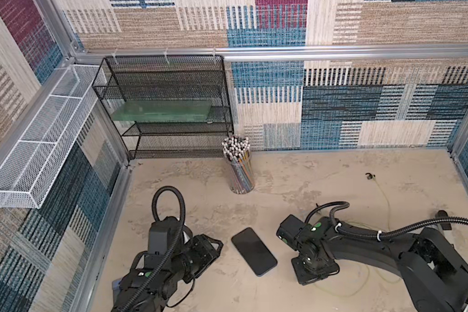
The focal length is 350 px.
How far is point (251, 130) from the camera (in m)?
1.20
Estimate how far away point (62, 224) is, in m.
0.91
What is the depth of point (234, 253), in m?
0.98
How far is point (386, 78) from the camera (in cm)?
106.2
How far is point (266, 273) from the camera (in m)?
0.95
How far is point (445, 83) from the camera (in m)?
1.07
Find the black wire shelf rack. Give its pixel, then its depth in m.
(160, 105), 1.075 m
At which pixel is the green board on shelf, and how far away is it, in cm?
(138, 111), 99.6 cm
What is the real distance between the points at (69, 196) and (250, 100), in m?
0.59
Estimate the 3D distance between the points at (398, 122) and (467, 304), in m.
0.77
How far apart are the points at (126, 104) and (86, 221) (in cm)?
36.8
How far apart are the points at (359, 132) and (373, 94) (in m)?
0.16
